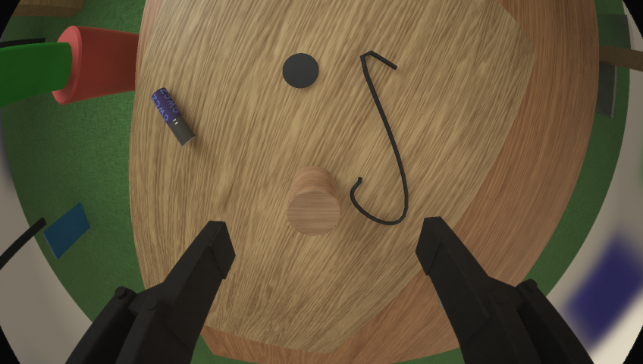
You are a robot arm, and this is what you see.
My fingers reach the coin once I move 16 millimetres left, 72 millimetres up and 87 millimetres forward.
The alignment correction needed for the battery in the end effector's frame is 114 millimetres left and 48 millimetres up.
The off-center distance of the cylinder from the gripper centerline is 7 millimetres left.
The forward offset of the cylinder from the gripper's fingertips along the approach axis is 47 millimetres.
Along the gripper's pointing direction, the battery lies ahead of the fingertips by 73 millimetres.
